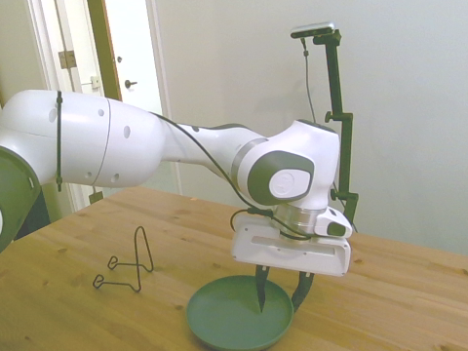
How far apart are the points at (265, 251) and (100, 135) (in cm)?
36.8
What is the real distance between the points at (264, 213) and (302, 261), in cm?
10.4
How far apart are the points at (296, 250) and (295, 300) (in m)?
0.114
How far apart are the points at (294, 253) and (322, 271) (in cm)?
5.6
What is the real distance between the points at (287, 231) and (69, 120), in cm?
38.5
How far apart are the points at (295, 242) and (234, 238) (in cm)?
10.2
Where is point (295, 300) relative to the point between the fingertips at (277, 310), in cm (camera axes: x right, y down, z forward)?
3.2, -1.9, -0.3
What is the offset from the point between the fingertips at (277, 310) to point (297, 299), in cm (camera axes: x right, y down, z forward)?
3.3, -2.5, -1.4
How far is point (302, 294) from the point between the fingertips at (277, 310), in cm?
5.9
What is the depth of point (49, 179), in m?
0.426
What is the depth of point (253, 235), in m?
0.638
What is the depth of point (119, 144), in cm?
42.3
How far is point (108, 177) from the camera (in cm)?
43.7
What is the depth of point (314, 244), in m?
0.632
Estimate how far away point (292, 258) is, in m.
0.639
